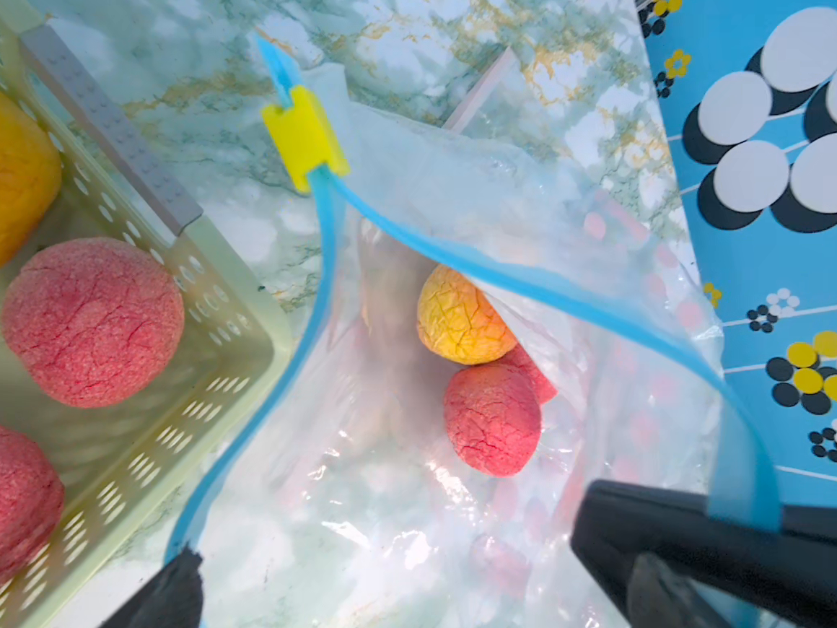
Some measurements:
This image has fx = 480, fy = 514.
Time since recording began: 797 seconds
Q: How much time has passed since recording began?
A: 797 seconds
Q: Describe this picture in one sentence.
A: An open clear plastic bag with a blue zip edge holds a few wrinkled red and yellow fruit-like balls on a marbled surface, next to a pale green basket with more of them and a blue patterned cloth or mat.
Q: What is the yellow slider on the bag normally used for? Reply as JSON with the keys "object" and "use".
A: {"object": "yellow slider", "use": "opening and closing the bag's zip seal"}
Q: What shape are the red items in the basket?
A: They are roughly round, like balls.
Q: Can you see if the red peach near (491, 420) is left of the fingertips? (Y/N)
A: N
